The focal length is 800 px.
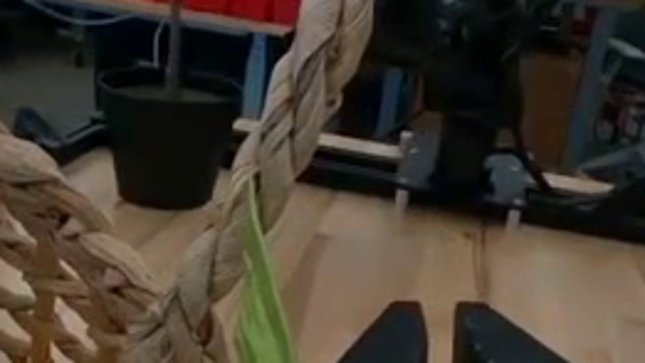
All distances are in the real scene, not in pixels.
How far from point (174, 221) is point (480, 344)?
58.9cm

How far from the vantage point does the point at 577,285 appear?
0.64m

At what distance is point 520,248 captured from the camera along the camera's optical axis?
2.302ft

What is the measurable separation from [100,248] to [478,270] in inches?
19.19

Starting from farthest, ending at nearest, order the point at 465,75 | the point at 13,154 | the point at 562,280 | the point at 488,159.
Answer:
1. the point at 488,159
2. the point at 465,75
3. the point at 562,280
4. the point at 13,154

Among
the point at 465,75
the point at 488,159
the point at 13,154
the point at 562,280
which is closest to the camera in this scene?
the point at 13,154

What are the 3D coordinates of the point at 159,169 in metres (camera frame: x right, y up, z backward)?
(-0.130, 0.009, -0.658)

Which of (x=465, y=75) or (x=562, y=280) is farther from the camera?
(x=465, y=75)

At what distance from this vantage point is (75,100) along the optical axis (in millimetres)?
3829

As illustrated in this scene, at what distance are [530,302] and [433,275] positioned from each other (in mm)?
78

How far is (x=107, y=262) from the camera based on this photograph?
19.9 centimetres

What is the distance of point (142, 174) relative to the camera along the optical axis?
66.2cm

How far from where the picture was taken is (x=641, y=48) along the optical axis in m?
3.61

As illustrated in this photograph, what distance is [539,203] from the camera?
2.507 feet

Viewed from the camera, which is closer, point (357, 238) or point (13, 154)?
point (13, 154)

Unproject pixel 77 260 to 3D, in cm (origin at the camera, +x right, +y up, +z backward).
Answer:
(-6.0, -2.0, -20.1)

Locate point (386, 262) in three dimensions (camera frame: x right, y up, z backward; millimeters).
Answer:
(52, -65, -637)

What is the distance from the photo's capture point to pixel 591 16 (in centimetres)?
242.9

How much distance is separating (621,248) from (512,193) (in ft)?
0.37

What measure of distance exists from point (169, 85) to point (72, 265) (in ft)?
1.65

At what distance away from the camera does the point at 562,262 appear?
2.236ft

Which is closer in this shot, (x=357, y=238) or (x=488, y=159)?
(x=357, y=238)

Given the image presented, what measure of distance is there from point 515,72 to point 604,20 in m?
1.82
